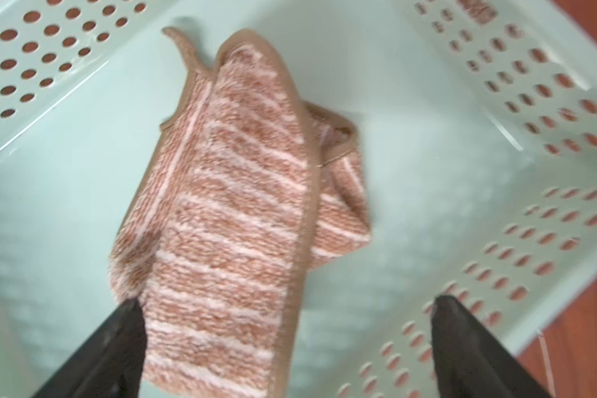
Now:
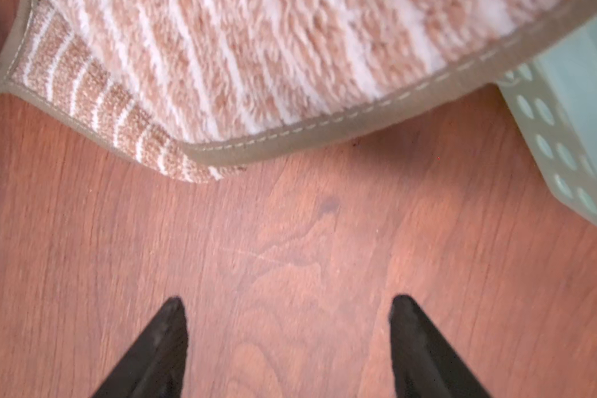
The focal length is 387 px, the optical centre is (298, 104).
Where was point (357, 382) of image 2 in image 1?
out of view
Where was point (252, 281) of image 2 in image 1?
out of view
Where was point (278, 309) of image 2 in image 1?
out of view
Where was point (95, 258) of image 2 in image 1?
out of view
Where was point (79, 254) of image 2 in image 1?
out of view
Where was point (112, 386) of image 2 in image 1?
on the gripper
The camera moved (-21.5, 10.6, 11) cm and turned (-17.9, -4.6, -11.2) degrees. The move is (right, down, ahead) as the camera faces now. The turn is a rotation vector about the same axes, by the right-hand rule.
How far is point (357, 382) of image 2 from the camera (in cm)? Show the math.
Match in image 1: out of view, so can't triangulate
Depth by eye ≈ 17.6 cm
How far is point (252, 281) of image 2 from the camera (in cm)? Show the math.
Match in image 1: out of view, so can't triangulate
Depth by eye ≈ 18.1 cm
